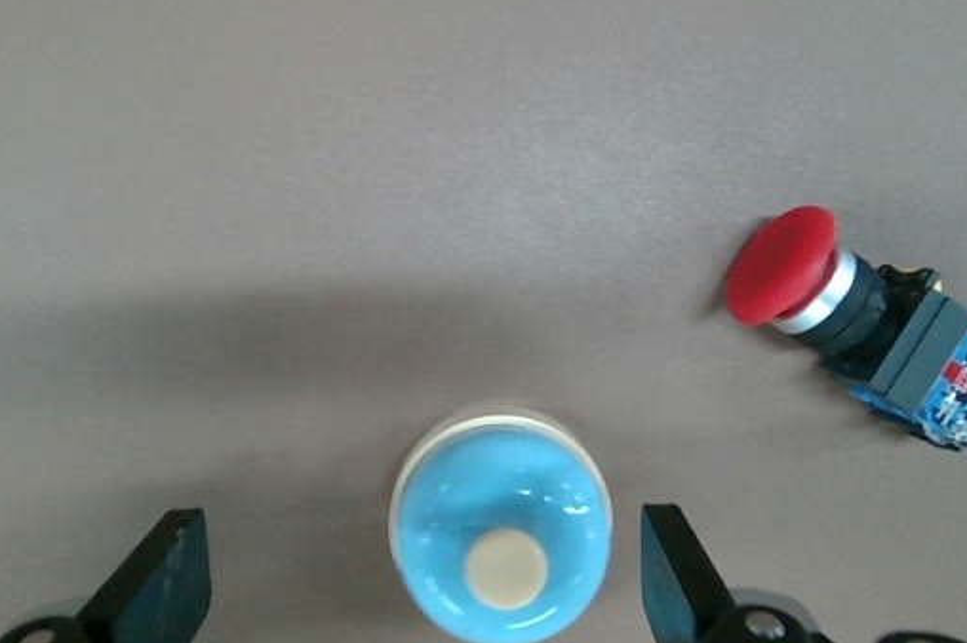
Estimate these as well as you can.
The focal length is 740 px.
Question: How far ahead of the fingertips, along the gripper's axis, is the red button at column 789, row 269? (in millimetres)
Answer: 35mm

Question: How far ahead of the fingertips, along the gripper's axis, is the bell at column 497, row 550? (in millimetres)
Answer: 16mm

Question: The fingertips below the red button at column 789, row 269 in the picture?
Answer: yes

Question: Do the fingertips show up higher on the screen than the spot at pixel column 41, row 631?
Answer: yes

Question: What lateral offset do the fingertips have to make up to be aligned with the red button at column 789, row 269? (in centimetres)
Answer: 9.5cm right

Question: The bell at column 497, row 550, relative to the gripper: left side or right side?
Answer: right

